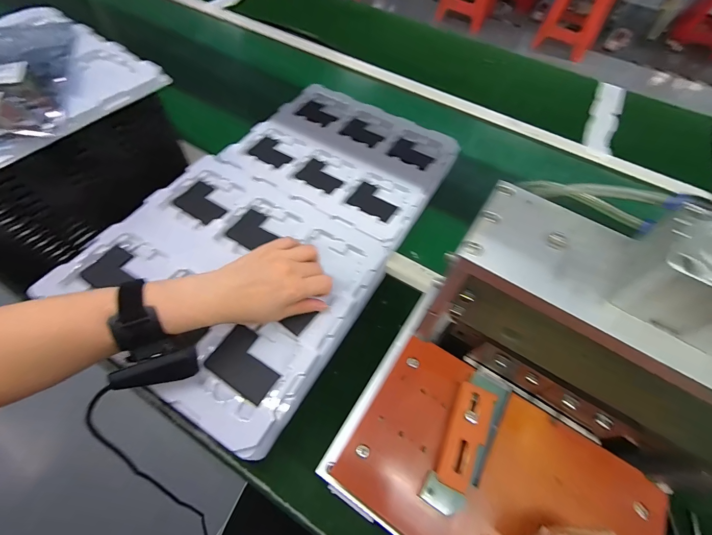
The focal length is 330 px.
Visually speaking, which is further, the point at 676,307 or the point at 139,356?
the point at 139,356

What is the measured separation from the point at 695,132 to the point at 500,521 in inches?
38.44

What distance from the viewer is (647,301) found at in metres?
0.173

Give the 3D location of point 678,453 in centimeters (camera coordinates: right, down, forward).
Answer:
(22.8, 13.1, 23.0)

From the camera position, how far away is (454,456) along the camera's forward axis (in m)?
0.251

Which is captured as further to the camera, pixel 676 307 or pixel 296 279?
pixel 296 279

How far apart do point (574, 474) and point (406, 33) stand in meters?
1.239

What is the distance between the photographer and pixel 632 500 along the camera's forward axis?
9.99 inches

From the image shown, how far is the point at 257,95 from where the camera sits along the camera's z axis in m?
1.362

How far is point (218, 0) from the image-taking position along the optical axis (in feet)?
3.058

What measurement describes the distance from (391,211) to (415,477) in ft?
1.142

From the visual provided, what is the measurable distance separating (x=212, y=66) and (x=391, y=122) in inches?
38.97

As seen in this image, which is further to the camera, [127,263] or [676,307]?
[127,263]

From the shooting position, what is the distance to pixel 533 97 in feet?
3.126

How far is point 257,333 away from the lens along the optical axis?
367 mm

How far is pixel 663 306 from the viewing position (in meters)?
0.170

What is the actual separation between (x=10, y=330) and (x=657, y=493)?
0.516 meters

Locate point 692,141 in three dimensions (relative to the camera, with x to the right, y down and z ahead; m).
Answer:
(0.777, -0.290, 0.751)

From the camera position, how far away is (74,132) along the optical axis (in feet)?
1.238

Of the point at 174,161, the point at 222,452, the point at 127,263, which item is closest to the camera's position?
the point at 222,452

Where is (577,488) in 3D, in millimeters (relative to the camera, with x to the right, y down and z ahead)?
(174, 174, 256)

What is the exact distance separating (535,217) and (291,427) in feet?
1.068

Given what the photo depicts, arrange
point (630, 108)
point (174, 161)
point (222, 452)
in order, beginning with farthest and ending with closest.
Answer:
1. point (630, 108)
2. point (174, 161)
3. point (222, 452)
